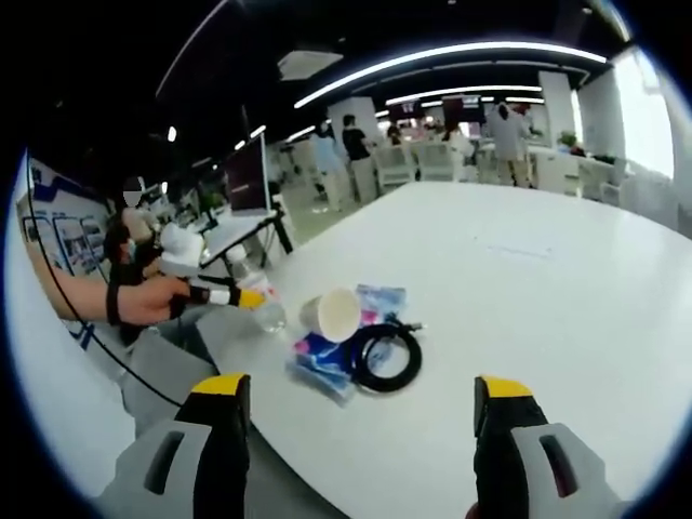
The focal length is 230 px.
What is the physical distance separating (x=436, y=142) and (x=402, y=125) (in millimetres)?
1102

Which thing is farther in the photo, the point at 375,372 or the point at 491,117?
the point at 491,117

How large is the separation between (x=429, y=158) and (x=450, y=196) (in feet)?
6.49

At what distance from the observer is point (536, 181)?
2098 mm

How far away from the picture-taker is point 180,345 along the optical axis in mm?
1024

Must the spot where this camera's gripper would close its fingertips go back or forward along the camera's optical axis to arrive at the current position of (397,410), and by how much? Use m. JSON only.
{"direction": "forward", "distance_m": 0.109}

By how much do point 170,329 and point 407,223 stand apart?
136.9cm

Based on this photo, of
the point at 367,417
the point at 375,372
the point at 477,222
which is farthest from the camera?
the point at 477,222

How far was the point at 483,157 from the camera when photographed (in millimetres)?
2411

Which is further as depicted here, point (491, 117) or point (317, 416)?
point (491, 117)

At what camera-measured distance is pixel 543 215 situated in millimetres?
537

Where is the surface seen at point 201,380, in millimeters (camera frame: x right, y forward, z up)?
(-269, 300, -192)

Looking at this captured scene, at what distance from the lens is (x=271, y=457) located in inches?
7.92

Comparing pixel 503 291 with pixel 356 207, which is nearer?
pixel 503 291

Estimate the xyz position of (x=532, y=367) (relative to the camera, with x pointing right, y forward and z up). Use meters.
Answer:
(0.236, 0.217, -0.129)

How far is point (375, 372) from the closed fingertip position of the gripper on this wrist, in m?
0.18

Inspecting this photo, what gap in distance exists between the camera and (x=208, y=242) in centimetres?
61.9

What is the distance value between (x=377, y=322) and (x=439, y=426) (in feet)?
0.61

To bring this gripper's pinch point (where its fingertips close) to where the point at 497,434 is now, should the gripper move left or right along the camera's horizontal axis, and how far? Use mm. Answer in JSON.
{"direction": "right", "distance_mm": 32}

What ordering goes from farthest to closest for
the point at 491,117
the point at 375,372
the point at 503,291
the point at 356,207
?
1. the point at 356,207
2. the point at 491,117
3. the point at 503,291
4. the point at 375,372

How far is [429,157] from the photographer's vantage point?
7.956 ft

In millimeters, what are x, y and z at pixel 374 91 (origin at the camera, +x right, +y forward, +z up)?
(413, 3825, 3866)

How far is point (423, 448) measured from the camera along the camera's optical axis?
186 millimetres

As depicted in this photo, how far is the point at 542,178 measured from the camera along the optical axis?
80.10 inches

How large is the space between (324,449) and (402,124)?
3798mm

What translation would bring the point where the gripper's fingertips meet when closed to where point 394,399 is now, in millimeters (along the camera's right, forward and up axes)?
(37, 123, -106)

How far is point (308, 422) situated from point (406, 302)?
257 mm
